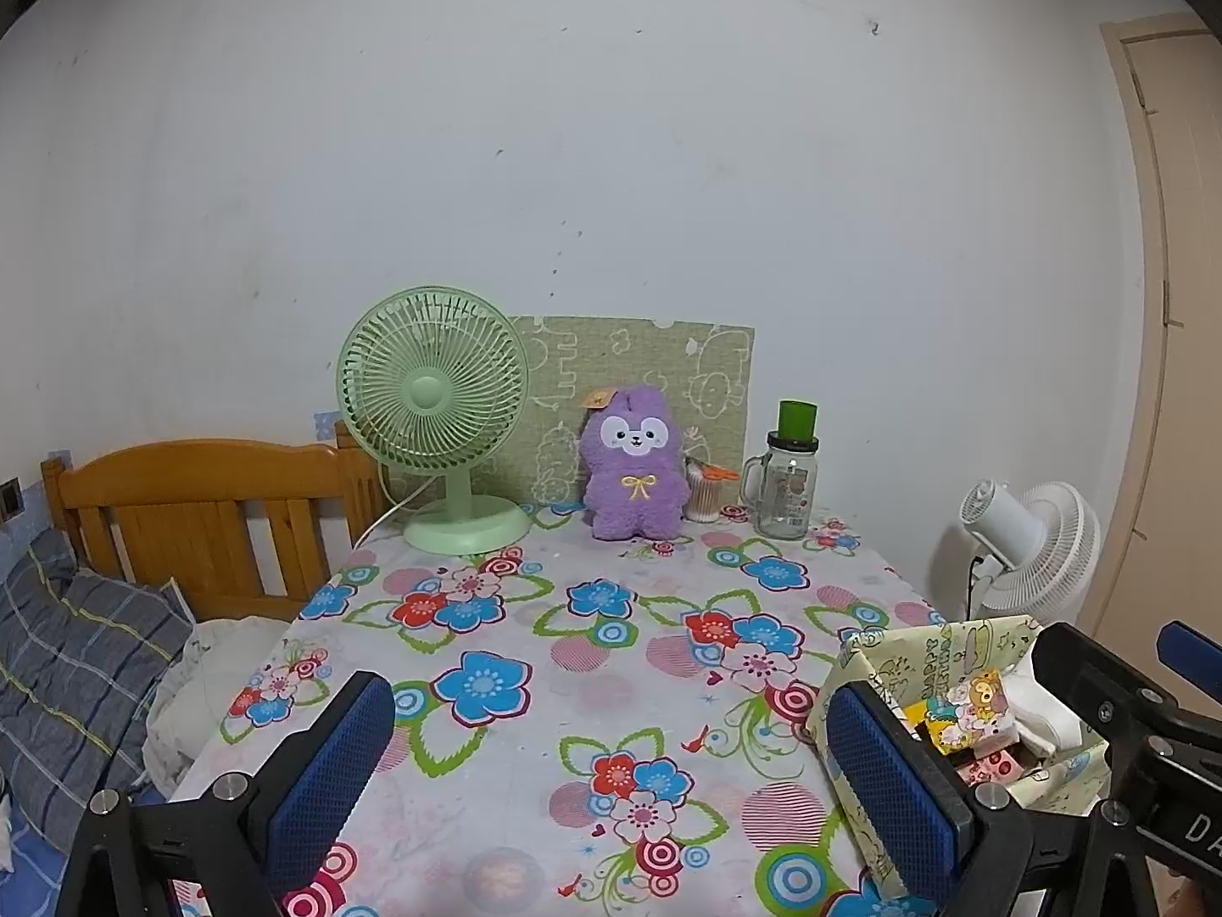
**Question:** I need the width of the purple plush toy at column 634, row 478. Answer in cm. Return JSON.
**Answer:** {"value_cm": 13.0}

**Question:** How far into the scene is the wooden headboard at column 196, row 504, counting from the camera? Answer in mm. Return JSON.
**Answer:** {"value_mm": 729}

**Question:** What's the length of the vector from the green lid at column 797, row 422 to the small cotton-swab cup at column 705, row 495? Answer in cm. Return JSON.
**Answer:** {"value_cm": 16.8}

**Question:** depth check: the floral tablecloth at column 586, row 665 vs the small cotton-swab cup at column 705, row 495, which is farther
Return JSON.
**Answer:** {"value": "small cotton-swab cup"}

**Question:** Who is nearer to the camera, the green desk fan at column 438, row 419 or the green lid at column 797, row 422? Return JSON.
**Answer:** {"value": "green desk fan"}

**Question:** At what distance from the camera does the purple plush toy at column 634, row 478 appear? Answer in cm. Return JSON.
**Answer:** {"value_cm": 66.9}

